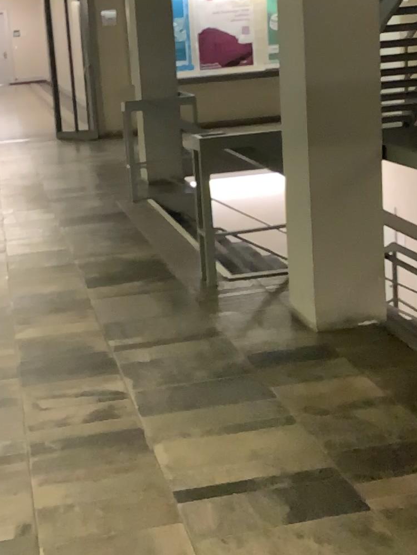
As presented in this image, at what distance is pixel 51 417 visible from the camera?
3632mm

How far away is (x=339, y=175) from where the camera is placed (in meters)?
4.35

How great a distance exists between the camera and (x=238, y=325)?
4.52 meters

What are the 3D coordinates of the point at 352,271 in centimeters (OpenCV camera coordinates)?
(69, -4, 445)

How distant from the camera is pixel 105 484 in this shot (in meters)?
3.10

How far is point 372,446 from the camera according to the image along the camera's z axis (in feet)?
10.8

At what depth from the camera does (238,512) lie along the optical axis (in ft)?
9.50

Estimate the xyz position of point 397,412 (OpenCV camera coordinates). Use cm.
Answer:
(72, 51, 355)

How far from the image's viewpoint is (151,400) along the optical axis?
376 cm

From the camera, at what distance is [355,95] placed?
13.8 feet

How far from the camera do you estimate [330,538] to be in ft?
9.01
